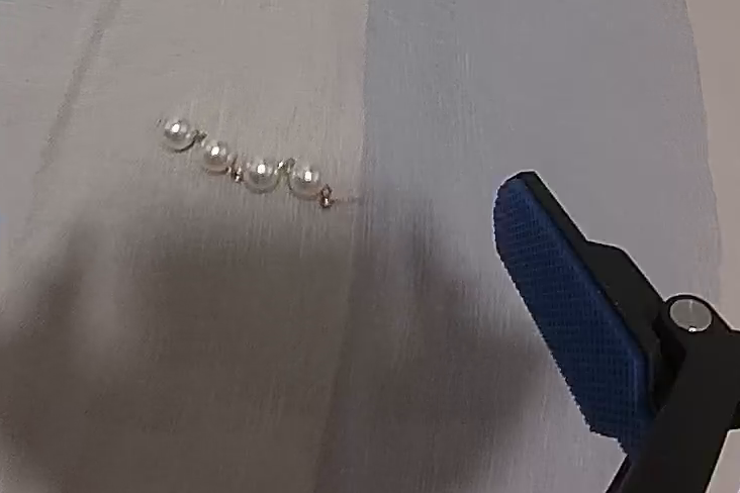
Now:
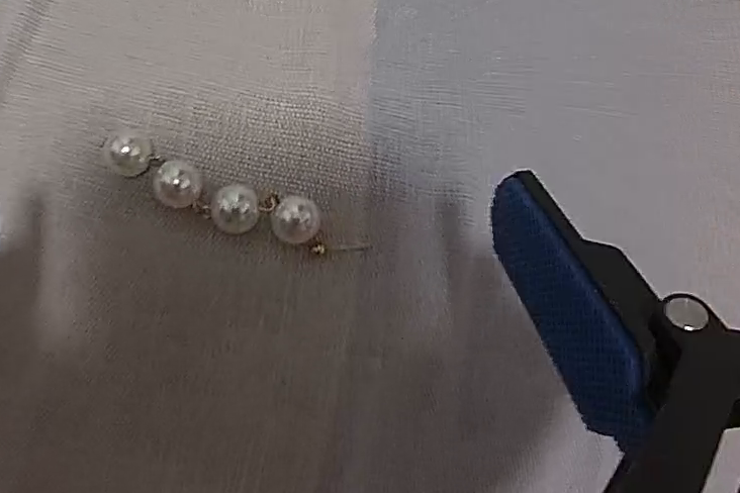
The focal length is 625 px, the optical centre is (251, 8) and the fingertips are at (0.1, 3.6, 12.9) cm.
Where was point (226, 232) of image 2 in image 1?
[254, 189]
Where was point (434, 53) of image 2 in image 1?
[415, 50]
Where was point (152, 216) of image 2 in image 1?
[196, 180]
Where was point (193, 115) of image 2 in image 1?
[227, 99]
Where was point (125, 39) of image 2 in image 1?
[173, 44]
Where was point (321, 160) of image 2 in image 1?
[327, 131]
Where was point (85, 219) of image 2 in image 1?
[143, 185]
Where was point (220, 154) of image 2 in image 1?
[249, 129]
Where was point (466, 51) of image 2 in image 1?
[442, 48]
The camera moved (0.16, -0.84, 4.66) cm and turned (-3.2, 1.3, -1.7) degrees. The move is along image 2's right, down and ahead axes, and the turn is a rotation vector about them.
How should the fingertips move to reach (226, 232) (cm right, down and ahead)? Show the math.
Same point in image 1: (254, 189)
Lens distortion: small
Without the rotation = (254, 189) rotated by (3.2, -1.3, 1.7) degrees = (235, 152)
Parallax in y = 152 − 232 = -80 px
Pixels from centre = 152 − 8 = 144 px
Depth = (focal length × move down − pixels from centre × move ahead) / parallax = (625 × (-0.84) − 144 × 4.66) / (-80) = (-525 − 671.04) / (-80) = -1196.04 / (-80) = 15.0 cm
Right of the camera ≈ -0.6 cm
Down from the camera ≈ 5.7 cm
Offset = (right, down, depth) − fingertips = (-0.6, 5.7, 15.0) − (0.1, 3.6, 12.9) = (-0.7, 2.1, 2.1) cm
If I closed now, would that point be between the fingertips? no
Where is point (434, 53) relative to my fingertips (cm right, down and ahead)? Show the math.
Same point in image 1: (415, 50)
Lens distortion: small
Without the rotation = (415, 50) rotated by (3.2, -1.3, 1.7) degrees = (399, 19)
Parallax in x = 399 − 434 = -35 px
Pixels from centre = 399 − 251 = 148 px
Depth = (focal length × move right − pixels from centre × move ahead) / parallax = (625 × 0.16 − 148 × 4.66) / (-35) = (100 − 689.68) / (-35) = -589.68 / (-35) = 16.8 cm
Right of the camera ≈ 5.1 cm
Down from the camera ≈ 1.2 cm
Offset = (right, down, depth) − fingertips = (5.1, 1.2, 16.8) − (0.1, 3.6, 12.9) = (5.0, -2.4, 3.9) cm
If I closed now, would that point be between the fingertips? no
